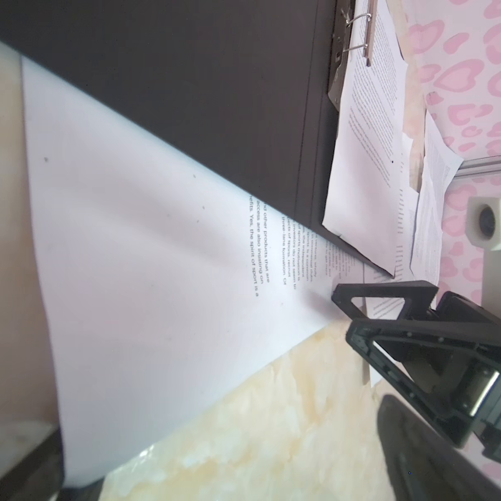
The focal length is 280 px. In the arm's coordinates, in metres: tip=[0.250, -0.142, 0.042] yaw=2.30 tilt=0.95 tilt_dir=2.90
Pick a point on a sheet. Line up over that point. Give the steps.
Sheet: at (186, 282)
Going straight down, the gripper lands at: (174, 381)
Offset right in the picture ≈ 0.006 m
Offset up in the picture ≈ 0.039 m
Picture right, in the arm's axes = (cos(yaw), sin(yaw)) = (cos(2.30), sin(2.30)) = (-0.666, 0.746)
Picture up, in the arm's axes = (-sin(yaw), cos(yaw)) = (-0.746, -0.666)
Move = offset right × picture right + offset up × picture up = 0.006 × (-0.666, 0.746) + 0.039 × (-0.746, -0.666) = (-0.033, -0.021) m
New position = tip + move = (0.250, -0.142) + (-0.033, -0.021) = (0.217, -0.163) m
Distance to move = √((-0.033)² + (-0.021)²) = 0.039 m
Lined up to begin with (within 0.02 m)? 0.039 ≥ 0.02, so no
